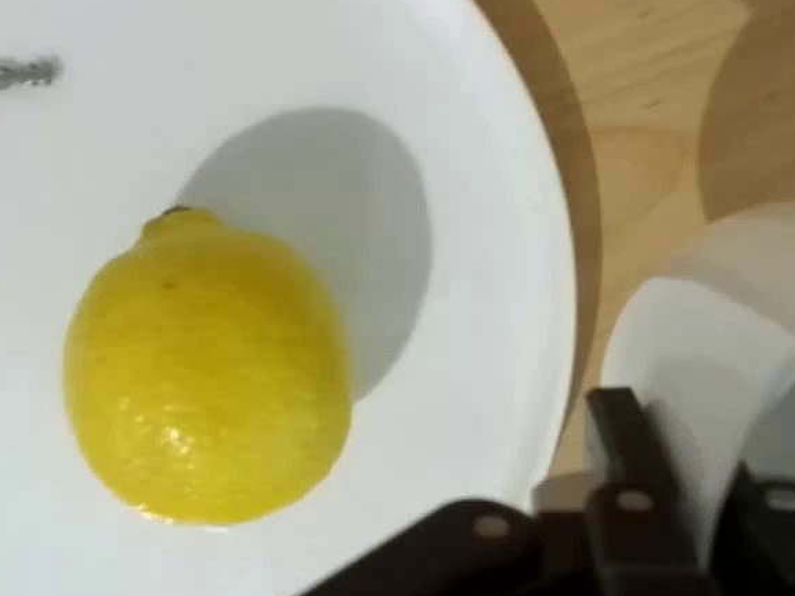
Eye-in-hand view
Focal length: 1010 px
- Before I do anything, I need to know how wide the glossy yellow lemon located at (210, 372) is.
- 6.7 cm.
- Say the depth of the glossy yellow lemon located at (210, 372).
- 21.8 cm.
